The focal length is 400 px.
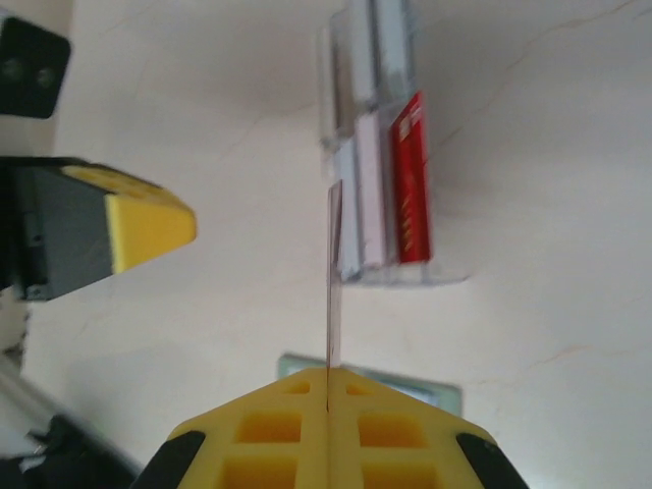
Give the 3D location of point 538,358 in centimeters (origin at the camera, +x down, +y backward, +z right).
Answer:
(7.5, -26.1, 14.1)

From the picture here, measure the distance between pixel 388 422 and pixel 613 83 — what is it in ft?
0.908

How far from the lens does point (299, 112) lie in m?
0.369

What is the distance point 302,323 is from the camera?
1.169 ft

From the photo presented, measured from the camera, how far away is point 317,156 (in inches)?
14.01

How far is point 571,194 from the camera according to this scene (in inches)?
10.06

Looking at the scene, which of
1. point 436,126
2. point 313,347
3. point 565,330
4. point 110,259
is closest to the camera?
point 110,259

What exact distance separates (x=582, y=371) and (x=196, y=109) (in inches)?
16.80

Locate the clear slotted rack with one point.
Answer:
(391,273)

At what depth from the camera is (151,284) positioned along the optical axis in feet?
1.535

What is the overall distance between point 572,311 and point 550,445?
88 millimetres

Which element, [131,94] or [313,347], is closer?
[313,347]

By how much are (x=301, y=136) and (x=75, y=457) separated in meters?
0.477

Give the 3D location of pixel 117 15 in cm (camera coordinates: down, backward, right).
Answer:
(-30.7, -53.1, -27.7)

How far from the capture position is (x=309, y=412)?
7.0cm

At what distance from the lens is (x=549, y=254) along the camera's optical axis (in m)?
0.260

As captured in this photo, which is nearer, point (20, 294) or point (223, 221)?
point (20, 294)

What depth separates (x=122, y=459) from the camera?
1.575 feet
